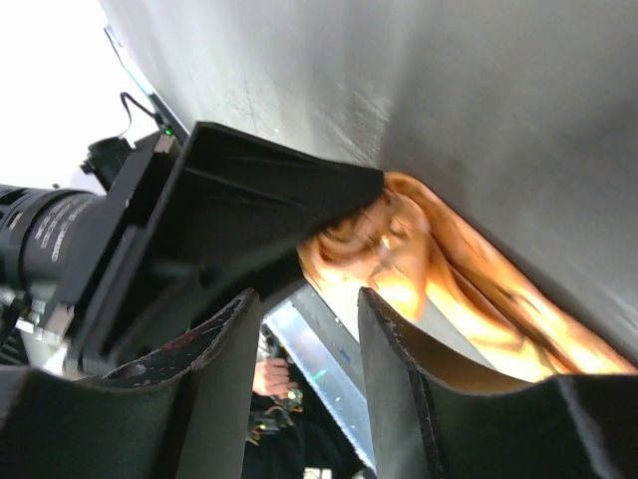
**Question:** How deep is the fabric seen at (409, 248) relative to the fingertips, in the gripper's pointing direction? In centimetres, please.
**Answer:** Approx. 1.8 centimeters.

**Question:** to reach the fabric seen at (409, 248) do the jaws go right? Return a boolean.
**Answer:** True

